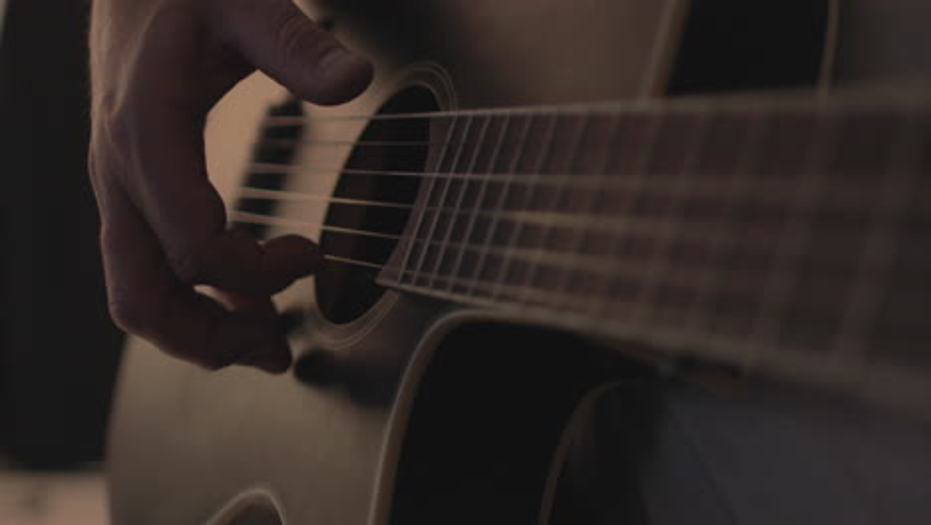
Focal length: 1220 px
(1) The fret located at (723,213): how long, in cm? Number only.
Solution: 5.4
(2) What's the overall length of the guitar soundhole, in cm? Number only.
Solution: 9.3
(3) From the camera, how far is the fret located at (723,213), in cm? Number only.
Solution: 29.6
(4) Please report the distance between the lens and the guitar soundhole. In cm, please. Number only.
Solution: 45.0
